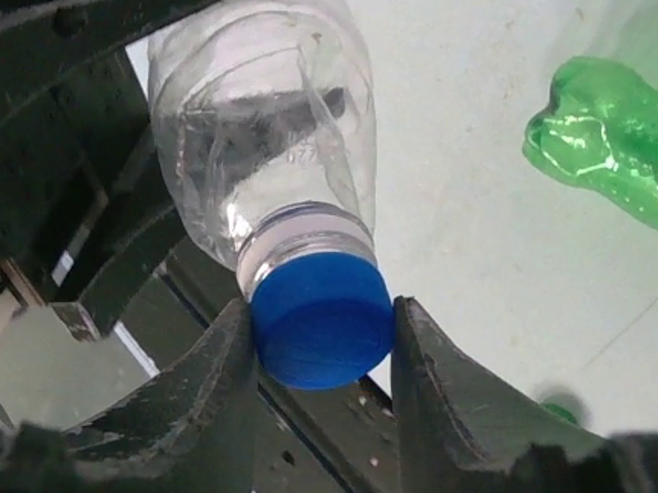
**Question:** Would the claim 'the bottle at (626, 141) sits to the left of the blue cap at (321, 298) from the camera's view' be a mistake?
**Answer:** yes

**Question:** To help a person at the camera spot the bottle at (626, 141), should I tell them it's left or right of the blue cap at (321, 298)?
**Answer:** right

**Question:** In a nearest-first ordering of the bottle at (626, 141) and the blue cap at (321, 298) by distance from the camera, would placing the blue cap at (321, 298) first be wrong or correct?
**Answer:** correct

**Question:** Suppose we store range-from-camera for the bottle at (626, 141) and the blue cap at (321, 298). Which gets the minimum of the two ranges, the bottle at (626, 141) or the blue cap at (321, 298)?
**Answer:** the blue cap

